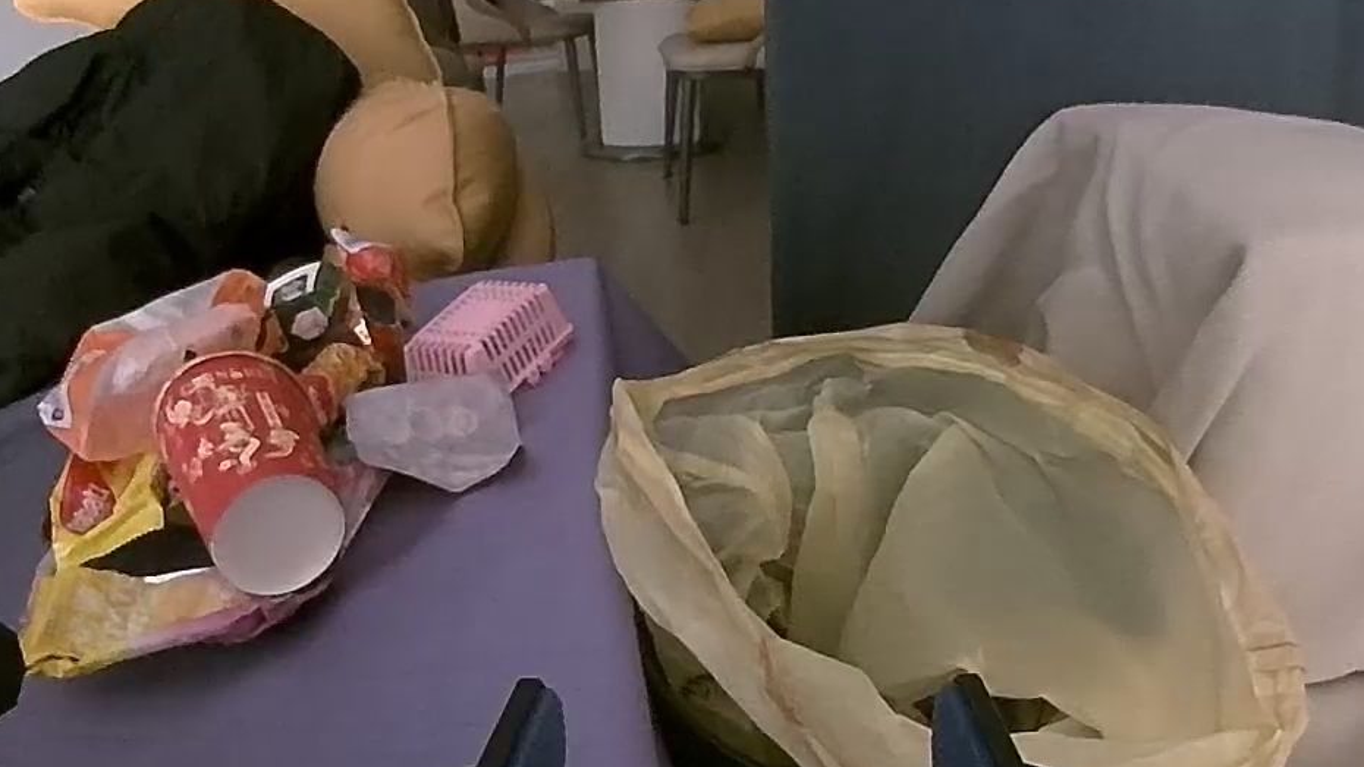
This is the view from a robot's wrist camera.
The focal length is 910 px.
- Is the pink slatted basket seen at (505, 333) narrow enough for the fingers, given they open to 10 centimetres?
- yes
- To reach the yellowish plastic trash bag seen at (838, 525), does the pink snack package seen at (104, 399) need to go left or right, judging by the image?
- right
- The pink snack package is the destination. Which way should the pink slatted basket seen at (505, 333) be pushed: left or right?
- left
- Toward the yellowish plastic trash bag seen at (838, 525) in the image: is the pink snack package moved up or down?
- down
- is the pink slatted basket seen at (505, 333) down or up from the yellowish plastic trash bag seen at (838, 525) in the frame
- up
